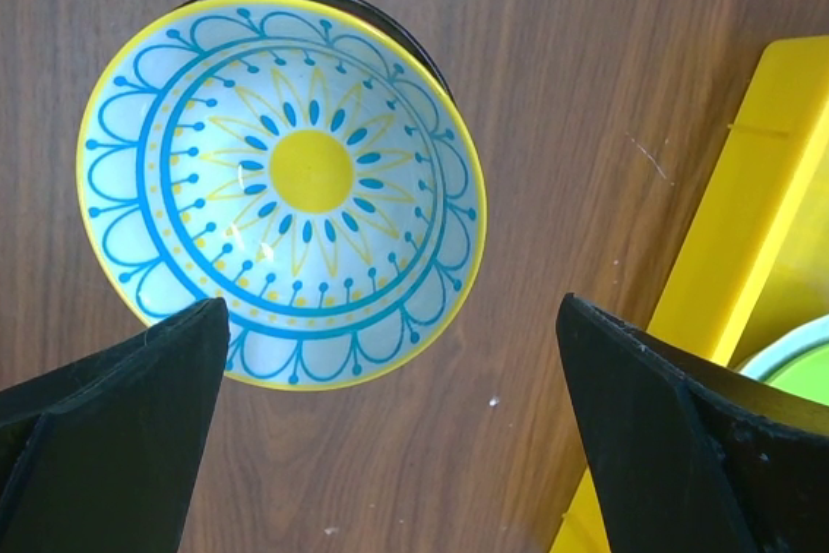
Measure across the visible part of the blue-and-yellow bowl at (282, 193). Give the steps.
True span ≈ 12.0 cm
Opposite edges: (102, 76), (462, 299)
Span in pixels = √((462 − 102)² + (299 − 76)²) = 423 px
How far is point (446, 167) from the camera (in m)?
0.166
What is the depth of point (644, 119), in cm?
29.8
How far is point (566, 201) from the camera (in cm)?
30.2
